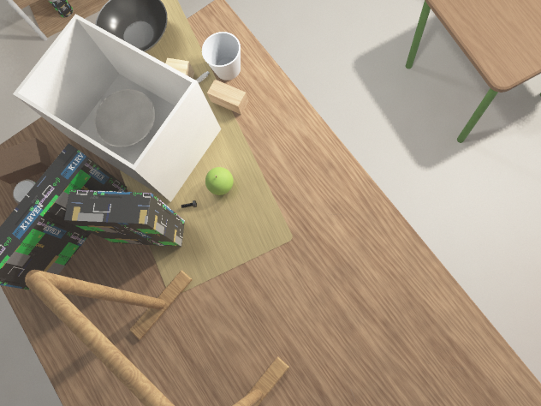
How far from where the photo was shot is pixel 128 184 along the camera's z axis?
3.687 ft

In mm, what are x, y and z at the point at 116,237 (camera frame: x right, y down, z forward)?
(-313, 70, 1019)

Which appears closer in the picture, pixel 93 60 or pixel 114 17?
pixel 93 60

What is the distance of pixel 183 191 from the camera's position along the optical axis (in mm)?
1106

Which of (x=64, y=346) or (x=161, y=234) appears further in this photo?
(x=64, y=346)

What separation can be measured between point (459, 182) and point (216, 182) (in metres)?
1.230

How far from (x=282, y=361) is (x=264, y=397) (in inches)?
2.93

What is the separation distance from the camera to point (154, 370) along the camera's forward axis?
1014 millimetres

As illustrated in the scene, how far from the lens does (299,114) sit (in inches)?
44.33

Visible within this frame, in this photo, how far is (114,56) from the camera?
1.085 m

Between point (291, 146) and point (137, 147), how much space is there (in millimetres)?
351

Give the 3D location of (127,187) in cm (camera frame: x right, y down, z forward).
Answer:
(-32.1, -3.5, 112.2)

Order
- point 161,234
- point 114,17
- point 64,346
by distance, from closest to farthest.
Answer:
point 161,234 → point 64,346 → point 114,17

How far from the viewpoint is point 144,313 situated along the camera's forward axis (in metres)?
1.032

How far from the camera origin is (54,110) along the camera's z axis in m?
1.069

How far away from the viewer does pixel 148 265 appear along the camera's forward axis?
107.2cm

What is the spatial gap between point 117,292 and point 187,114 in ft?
1.185

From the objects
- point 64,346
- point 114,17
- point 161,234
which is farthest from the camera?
point 114,17

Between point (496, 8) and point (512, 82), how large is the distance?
0.266 m

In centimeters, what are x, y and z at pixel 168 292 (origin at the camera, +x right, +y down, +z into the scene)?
(-21.2, 18.5, 103.9)

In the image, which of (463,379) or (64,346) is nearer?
(463,379)

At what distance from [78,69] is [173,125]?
30.2 centimetres

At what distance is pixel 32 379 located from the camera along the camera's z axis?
1918 mm
